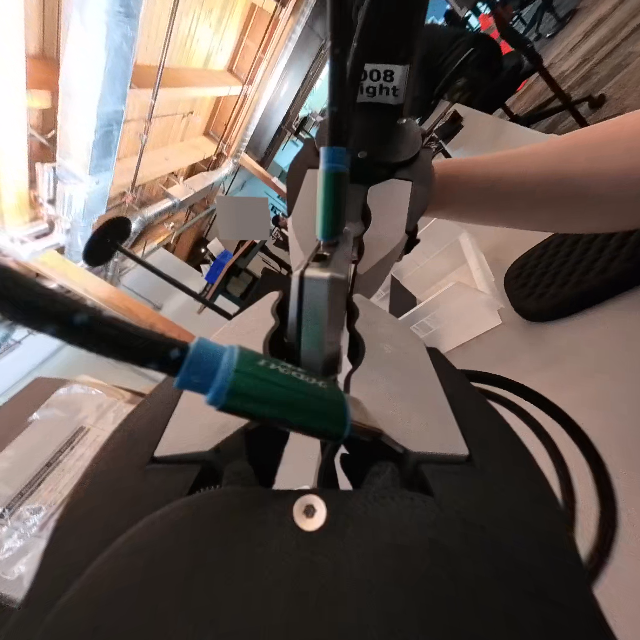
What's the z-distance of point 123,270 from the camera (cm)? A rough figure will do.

Looking through the camera, point 123,270 is about 492 cm away.

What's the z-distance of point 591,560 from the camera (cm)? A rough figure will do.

Looking through the camera, point 591,560 is about 20 cm away.

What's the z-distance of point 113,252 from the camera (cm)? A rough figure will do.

Looking through the camera, point 113,252 is about 195 cm away.

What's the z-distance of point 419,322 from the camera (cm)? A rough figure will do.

Looking through the camera, point 419,322 is about 39 cm away.

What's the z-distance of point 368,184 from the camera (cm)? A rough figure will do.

Looking through the camera, point 368,184 is about 19 cm away.

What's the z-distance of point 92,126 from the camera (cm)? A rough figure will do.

Looking through the camera, point 92,126 is about 212 cm away.

